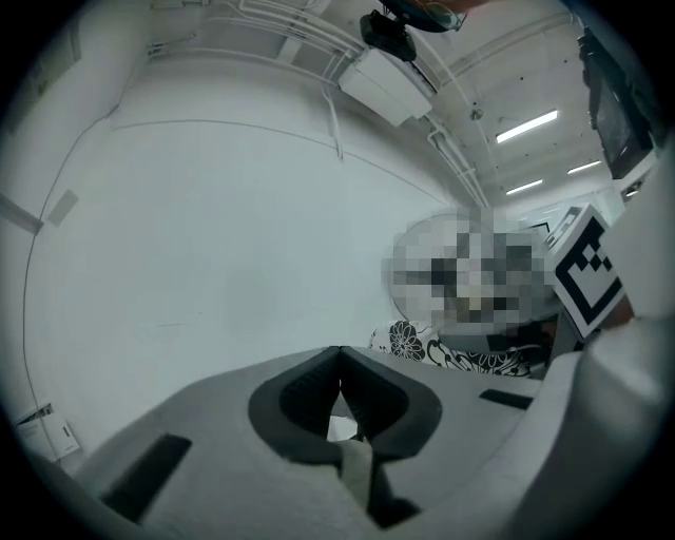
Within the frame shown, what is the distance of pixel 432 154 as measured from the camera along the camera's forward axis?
2405 mm

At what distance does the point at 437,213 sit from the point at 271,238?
6.962 ft

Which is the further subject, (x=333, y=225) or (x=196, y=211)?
(x=333, y=225)

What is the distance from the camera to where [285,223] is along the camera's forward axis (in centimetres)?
76.1

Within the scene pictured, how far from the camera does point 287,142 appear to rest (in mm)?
820

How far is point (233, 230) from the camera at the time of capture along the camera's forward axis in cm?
62.2

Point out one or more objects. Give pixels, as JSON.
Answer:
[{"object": "cushion", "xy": [420, 342]}]

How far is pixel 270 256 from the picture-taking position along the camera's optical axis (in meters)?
0.701

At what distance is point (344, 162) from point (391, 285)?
973 millimetres

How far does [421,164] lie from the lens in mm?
1957

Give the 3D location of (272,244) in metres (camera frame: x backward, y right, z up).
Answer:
(-0.713, -0.311, 0.124)

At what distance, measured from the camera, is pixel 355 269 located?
38.11 inches

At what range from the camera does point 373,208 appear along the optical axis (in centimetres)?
115.4

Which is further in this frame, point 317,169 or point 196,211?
point 317,169

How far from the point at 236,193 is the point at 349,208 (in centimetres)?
67.3

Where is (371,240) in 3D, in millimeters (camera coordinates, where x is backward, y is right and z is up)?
(-1082, 230, 205)

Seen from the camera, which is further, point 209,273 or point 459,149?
point 459,149

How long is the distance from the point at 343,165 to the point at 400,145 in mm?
1338
